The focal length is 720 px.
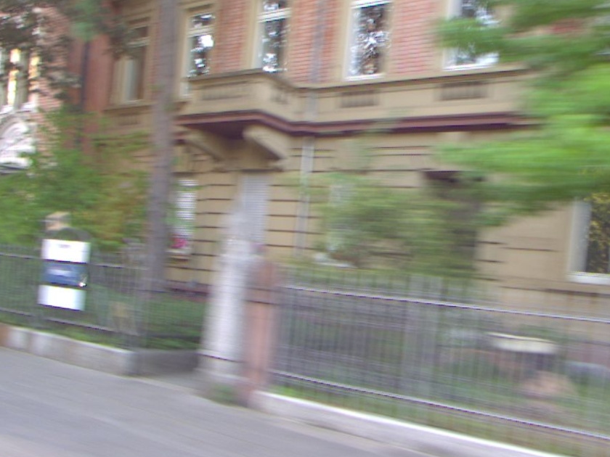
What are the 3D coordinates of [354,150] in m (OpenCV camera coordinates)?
(0.53, -0.79, 7.77)

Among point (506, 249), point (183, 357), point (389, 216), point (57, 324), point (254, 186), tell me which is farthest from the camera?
point (254, 186)

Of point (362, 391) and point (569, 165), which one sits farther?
point (362, 391)

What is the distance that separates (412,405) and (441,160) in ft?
8.20

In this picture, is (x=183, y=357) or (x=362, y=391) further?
(x=183, y=357)

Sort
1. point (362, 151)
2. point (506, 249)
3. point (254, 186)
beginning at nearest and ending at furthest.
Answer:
point (362, 151), point (506, 249), point (254, 186)

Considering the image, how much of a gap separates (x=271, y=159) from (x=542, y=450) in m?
10.9

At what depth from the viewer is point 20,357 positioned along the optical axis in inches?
374

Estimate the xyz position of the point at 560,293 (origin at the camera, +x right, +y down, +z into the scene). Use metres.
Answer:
(4.03, 0.96, 10.94)

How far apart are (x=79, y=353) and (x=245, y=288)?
9.31 feet

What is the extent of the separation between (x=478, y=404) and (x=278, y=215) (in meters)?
8.79

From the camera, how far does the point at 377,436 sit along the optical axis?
6002 millimetres

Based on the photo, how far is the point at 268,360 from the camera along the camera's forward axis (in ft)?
23.2

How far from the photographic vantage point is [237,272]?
289 inches

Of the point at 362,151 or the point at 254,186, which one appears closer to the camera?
the point at 362,151

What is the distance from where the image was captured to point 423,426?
5874 millimetres

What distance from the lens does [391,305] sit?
284 inches

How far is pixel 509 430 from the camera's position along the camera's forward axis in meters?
5.63

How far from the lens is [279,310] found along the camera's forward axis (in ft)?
23.1

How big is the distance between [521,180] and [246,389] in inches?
132

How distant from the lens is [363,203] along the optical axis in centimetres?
672

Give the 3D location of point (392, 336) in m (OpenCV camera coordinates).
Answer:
(0.92, 1.09, 7.36)

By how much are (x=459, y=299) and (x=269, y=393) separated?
2.05 meters
